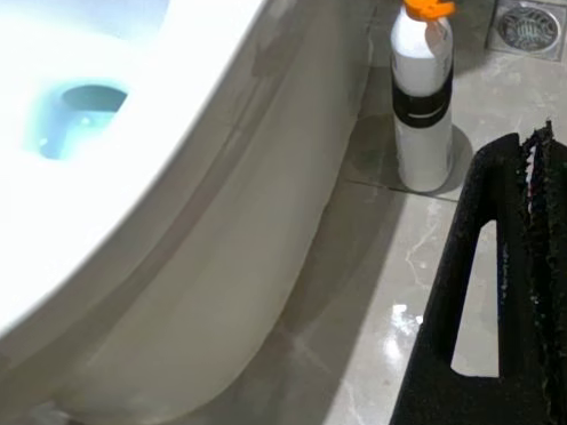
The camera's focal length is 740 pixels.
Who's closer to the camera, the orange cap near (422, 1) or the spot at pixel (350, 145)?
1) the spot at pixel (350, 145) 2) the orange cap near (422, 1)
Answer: 2
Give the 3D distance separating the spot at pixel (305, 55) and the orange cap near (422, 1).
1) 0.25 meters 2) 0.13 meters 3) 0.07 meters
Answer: 2
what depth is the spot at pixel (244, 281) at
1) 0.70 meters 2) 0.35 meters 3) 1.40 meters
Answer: 1
